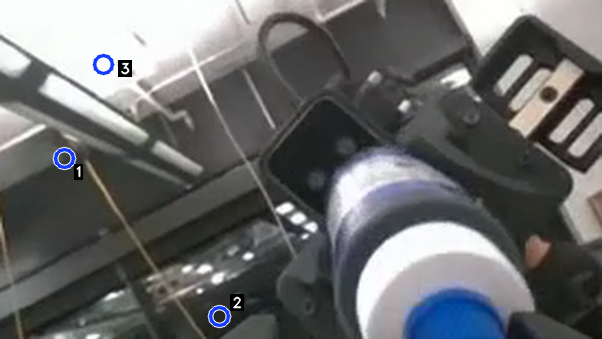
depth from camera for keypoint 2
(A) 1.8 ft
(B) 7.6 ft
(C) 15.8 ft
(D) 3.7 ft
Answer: C
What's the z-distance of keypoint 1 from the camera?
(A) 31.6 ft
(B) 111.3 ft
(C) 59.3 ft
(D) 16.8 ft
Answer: D
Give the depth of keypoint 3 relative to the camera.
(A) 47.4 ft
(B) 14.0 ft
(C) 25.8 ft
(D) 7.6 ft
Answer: B
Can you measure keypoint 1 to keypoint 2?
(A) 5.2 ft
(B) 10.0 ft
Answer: A
